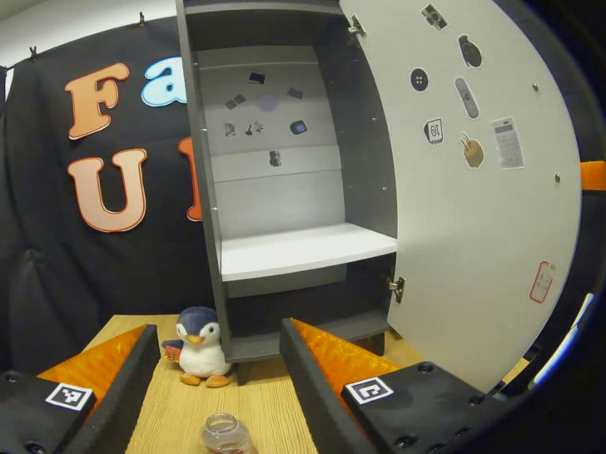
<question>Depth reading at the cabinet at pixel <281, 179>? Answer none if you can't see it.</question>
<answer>699mm.</answer>
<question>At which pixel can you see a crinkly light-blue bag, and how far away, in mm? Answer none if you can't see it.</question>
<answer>none</answer>
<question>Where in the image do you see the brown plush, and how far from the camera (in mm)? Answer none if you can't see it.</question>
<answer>none</answer>
